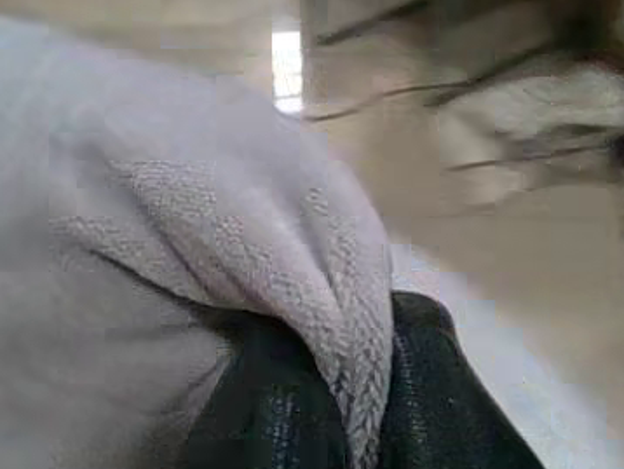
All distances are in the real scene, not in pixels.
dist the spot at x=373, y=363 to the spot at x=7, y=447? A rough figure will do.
Somewhere around 8 centimetres.
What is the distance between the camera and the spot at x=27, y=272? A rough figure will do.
I'd say 11 centimetres.
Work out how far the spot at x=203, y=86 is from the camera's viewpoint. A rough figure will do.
About 11 centimetres from the camera.
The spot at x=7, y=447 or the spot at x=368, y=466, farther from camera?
The spot at x=7, y=447 lies farther out.
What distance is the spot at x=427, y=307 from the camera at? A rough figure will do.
Approximately 8 centimetres.
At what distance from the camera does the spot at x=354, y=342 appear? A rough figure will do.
It's 7 centimetres away.
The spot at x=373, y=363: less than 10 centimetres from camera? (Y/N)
Y
